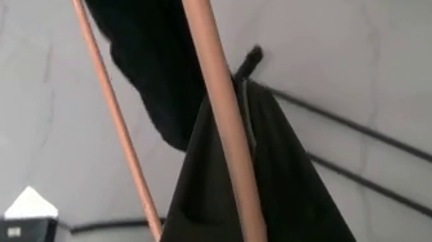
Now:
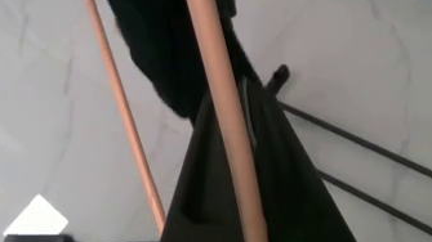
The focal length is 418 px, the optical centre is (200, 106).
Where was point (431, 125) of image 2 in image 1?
[397, 98]
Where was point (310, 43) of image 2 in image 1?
[282, 23]
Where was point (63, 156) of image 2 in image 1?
[46, 141]
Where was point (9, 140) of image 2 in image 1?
out of view
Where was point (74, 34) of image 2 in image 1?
[53, 22]
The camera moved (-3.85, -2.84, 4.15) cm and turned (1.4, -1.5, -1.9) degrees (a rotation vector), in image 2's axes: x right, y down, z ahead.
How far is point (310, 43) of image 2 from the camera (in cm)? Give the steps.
Same point in image 1: (282, 23)
Lens distortion: small
Corrected for the turn = (282, 23) rotated by (-1.4, 1.5, 1.9) degrees = (296, 36)
Parallax in x = 296 − 310 = -14 px
Pixels from centre = 296 − 200 = 96 px
Depth = (focal length × move right − pixels from centre × move ahead) ÷ parallax = (418 × (-3.85) − 96 × 4.15) ÷ (-14) = (-1609.3 − 398.4) ÷ (-14) = -2007.7 ÷ (-14) = 143.4 cm
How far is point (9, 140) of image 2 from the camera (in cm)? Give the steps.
Same point in image 1: out of view, so can't triangulate
Estimated depth ≈ 147.2 cm
